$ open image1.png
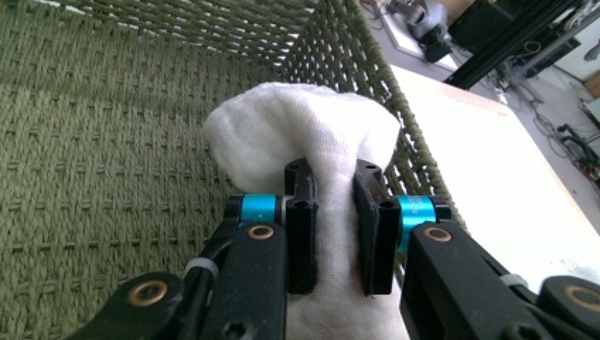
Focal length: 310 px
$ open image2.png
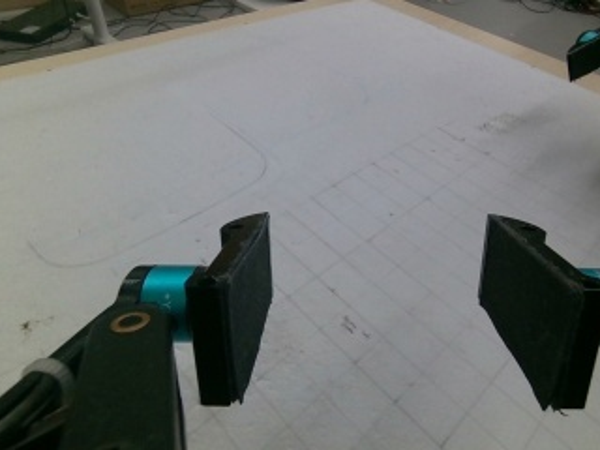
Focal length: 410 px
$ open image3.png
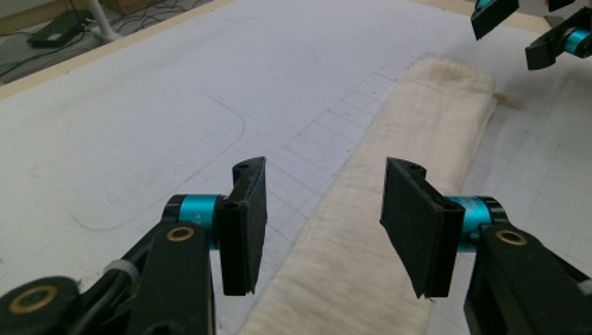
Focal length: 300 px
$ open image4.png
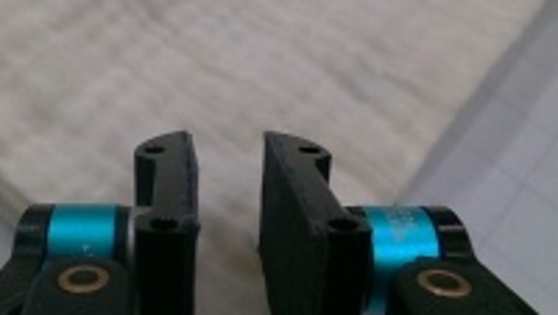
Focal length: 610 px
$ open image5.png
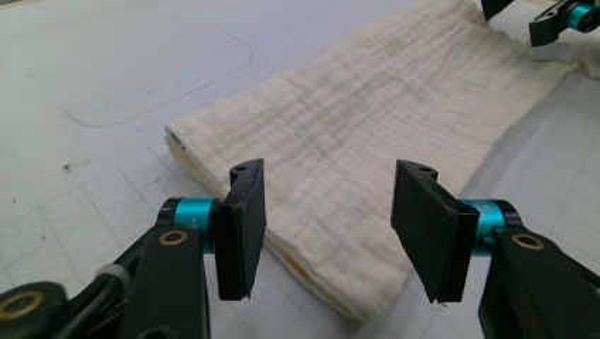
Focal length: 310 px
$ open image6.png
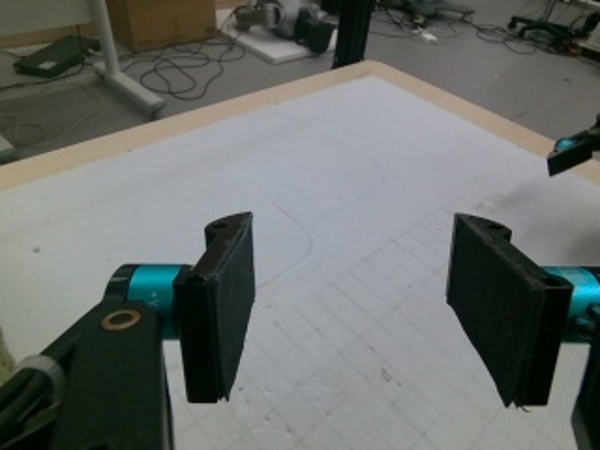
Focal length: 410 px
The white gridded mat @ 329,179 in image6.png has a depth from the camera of 0.426 metres.
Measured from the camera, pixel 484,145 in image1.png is 0.511 metres away.
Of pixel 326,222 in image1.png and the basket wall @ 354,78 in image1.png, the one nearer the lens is pixel 326,222 in image1.png.
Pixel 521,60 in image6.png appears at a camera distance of 2.781 metres.
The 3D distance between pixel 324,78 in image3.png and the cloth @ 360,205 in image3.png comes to 0.158 metres.
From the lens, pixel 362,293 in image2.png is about 0.207 metres away.
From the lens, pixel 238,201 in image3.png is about 0.074 metres away.
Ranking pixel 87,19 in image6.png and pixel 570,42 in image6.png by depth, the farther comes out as pixel 570,42 in image6.png.
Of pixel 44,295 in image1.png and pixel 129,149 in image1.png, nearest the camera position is pixel 44,295 in image1.png.
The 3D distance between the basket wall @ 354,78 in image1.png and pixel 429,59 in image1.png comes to 2.433 metres.
